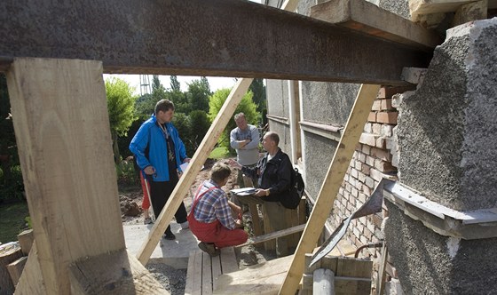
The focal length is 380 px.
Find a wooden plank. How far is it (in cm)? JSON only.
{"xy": [193, 170], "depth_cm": 353.2}
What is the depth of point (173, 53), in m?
1.538
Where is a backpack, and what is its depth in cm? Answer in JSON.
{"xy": [294, 191], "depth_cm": 468.4}
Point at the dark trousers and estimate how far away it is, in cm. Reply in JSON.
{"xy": [163, 197], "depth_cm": 489.4}
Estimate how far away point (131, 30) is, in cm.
146.3
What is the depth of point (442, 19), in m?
1.981
